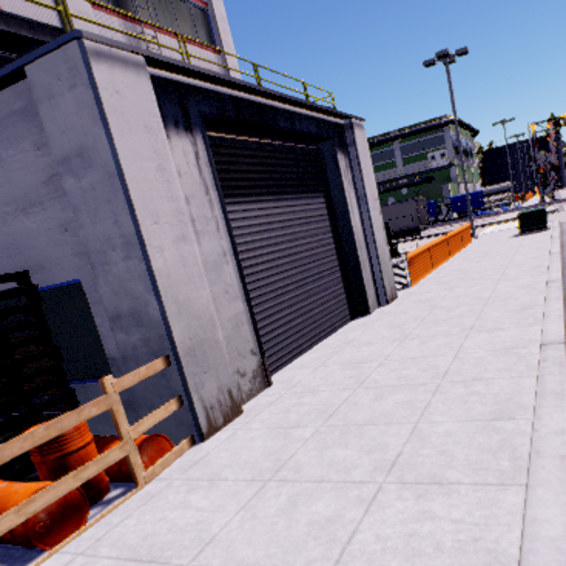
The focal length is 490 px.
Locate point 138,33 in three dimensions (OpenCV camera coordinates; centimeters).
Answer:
(-489, -861, 1932)

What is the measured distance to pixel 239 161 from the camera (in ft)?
30.3

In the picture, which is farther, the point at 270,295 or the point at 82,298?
the point at 270,295

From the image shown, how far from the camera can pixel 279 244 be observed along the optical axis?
9.91 m

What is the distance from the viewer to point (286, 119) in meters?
10.3

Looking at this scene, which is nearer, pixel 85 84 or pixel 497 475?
pixel 497 475

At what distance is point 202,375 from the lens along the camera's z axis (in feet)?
21.9

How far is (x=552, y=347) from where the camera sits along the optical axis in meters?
6.51

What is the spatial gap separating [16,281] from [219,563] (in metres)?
5.10

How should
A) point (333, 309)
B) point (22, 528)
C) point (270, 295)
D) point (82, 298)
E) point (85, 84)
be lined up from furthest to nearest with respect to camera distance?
1. point (333, 309)
2. point (270, 295)
3. point (82, 298)
4. point (85, 84)
5. point (22, 528)

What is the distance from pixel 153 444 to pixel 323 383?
283cm

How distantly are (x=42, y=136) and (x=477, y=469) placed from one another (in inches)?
256

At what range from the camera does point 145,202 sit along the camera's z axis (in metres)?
6.41

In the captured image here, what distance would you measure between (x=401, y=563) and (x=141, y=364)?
14.7 ft

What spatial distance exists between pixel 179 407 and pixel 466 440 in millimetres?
3589

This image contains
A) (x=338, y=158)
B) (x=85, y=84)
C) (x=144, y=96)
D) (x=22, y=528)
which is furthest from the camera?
(x=338, y=158)

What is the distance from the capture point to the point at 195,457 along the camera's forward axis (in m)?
6.03

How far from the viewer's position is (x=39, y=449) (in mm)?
5309

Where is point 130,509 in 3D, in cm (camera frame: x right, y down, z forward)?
(-154, 234, 508)

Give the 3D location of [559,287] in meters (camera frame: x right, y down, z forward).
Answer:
(6.06, 0.09, 10.17)

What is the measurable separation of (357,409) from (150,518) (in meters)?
2.74

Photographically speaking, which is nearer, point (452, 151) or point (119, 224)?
point (119, 224)

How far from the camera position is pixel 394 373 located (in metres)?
7.25
